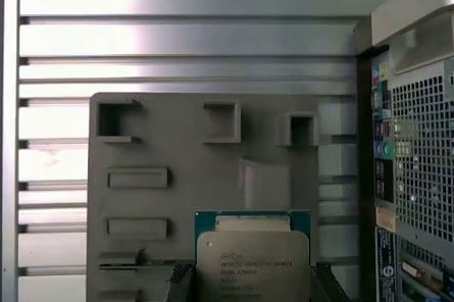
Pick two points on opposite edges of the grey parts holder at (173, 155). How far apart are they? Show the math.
True size ≈ 21.8 cm
Edge pixels: (88, 203), (318, 206)
Size in pixels = √((318 - 88)² + (206 - 203)²) = 230 px
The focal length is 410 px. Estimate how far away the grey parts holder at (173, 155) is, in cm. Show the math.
Depth = focal length × true size / size in pixels = 410 × 21.8 / 230 = 38.9 cm
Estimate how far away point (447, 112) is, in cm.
26.7
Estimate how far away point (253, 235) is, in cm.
15.4
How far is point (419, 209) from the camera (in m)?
0.302
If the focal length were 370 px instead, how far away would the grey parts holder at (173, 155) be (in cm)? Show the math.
Depth = focal length × true size / size in pixels = 370 × 21.8 / 230 = 35.1 cm
